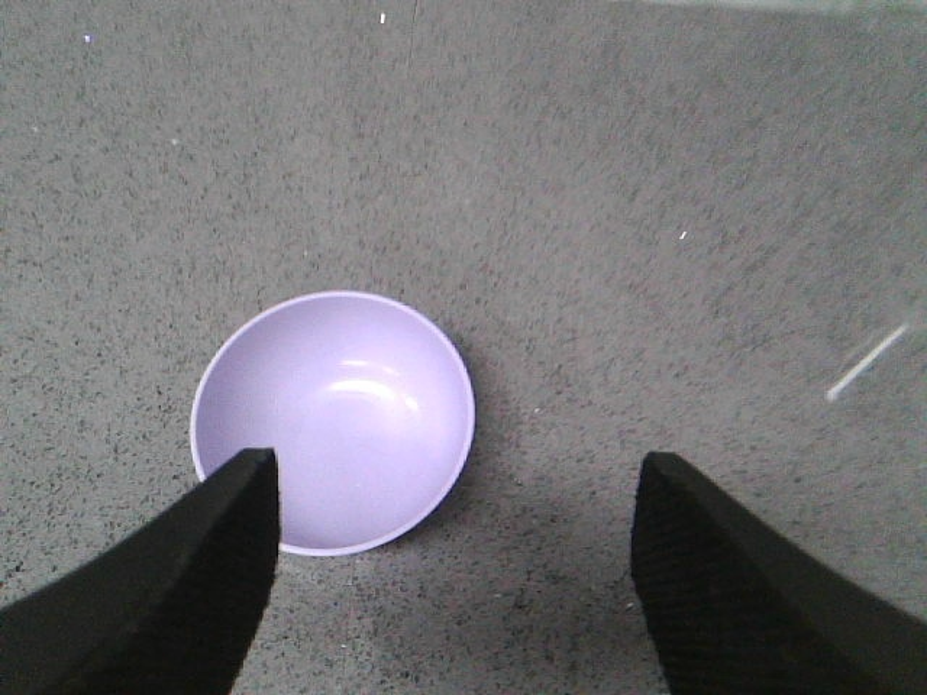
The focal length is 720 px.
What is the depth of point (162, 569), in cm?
7.9
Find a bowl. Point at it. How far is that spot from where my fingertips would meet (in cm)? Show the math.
Where the fingertips would meet: pixel (463, 501), depth ≈ 12.0 cm
Bowl: pixel (339, 380), depth ≈ 40.0 cm
Forward = object depth - fingertip depth = 40.0 - 12.0 = 28.0 cm
Right of the fingertips ≈ -6.9 cm
Down from the fingertips ≈ 0.2 cm
Total distance = √(forward² + right² + down²) = √(28.0² + (-6.9)² + 0.2²) = 28.8 cm
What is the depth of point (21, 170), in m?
0.477
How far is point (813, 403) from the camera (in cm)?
42.7
